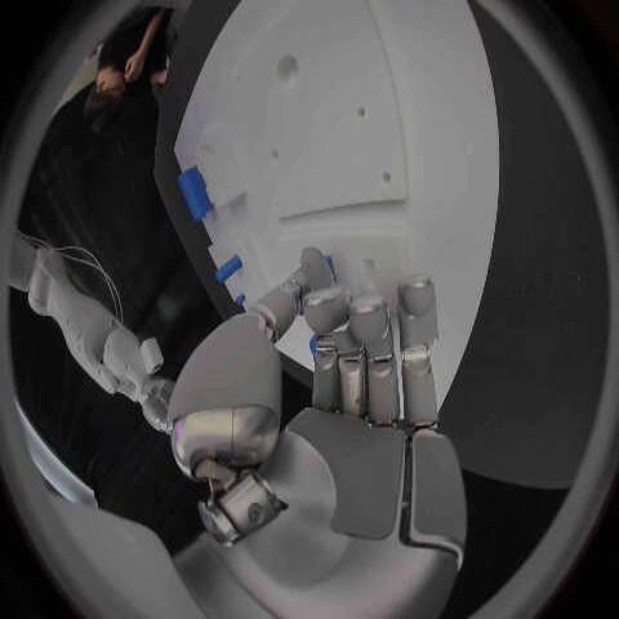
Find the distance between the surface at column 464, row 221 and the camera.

7.0 centimetres.

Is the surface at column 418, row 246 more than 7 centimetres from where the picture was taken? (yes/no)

Yes.

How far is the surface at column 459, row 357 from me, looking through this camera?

11.3 centimetres.

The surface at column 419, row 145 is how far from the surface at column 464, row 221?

4.0 centimetres.

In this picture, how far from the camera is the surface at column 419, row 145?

6.5 centimetres.

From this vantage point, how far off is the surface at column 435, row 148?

6.2 centimetres.

